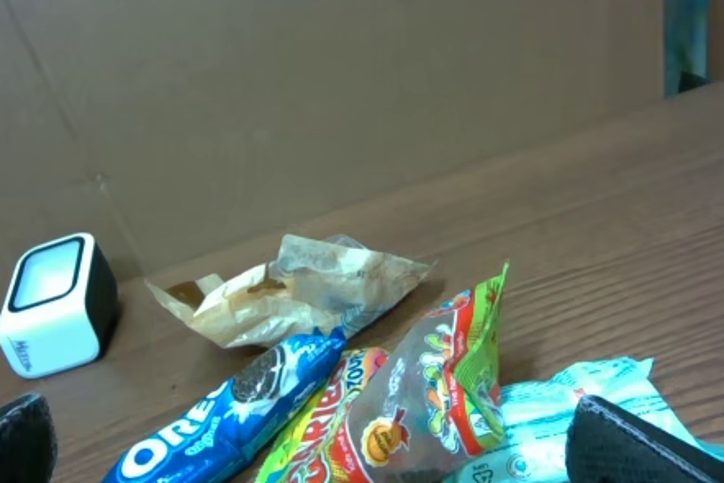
How much more must the gripper move forward for its fingers to be level with the blue Oreo pack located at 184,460?
a: 13.0 in b: 6.1 in c: 1.3 in d: 2.8 in
=> b
On which side, left or right, of the fingers is the packet located at 369,446?
a: left b: right
=> b
Do you need to move left to be aligned with the blue Oreo pack?
a: Yes b: No
=> a
What is the depth gap between the gripper fingertips and the packet located at 369,446, along the approach direction only?
a: 4.5 in b: 1.0 in c: 2.2 in
=> a
